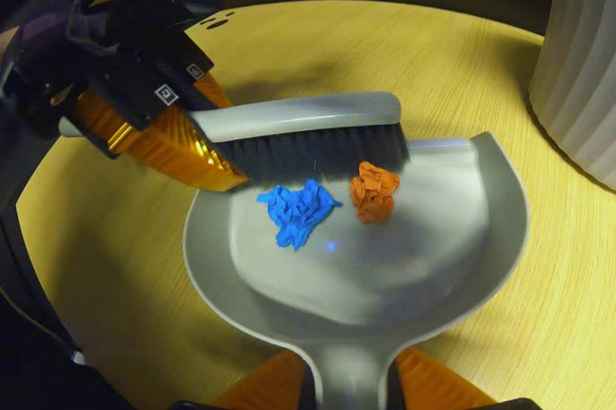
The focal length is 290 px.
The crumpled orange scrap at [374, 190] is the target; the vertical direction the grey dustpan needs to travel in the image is up.
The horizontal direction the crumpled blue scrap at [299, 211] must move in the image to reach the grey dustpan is right.
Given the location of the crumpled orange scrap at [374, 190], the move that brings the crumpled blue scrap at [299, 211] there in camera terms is 0.046 m to the right, 0.014 m up and 0.007 m back.
